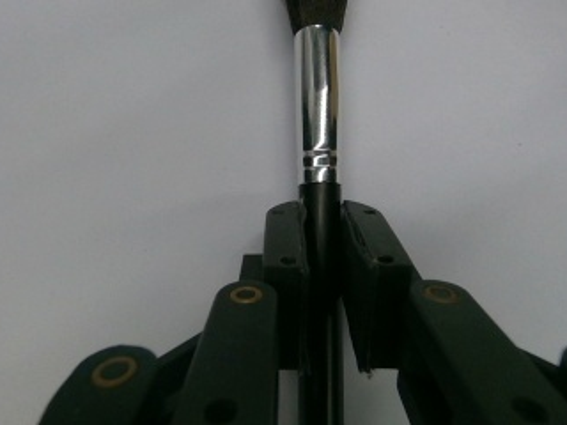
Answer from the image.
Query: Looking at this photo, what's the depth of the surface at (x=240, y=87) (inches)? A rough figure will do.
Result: around 5 in
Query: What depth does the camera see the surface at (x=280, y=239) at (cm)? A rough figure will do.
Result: around 8 cm
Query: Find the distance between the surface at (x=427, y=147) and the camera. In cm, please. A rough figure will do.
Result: around 12 cm
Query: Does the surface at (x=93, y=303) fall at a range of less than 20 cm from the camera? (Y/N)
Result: Y
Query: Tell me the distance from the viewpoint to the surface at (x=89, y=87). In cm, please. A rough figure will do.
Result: around 12 cm
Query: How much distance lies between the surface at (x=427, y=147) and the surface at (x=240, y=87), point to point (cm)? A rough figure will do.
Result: around 6 cm
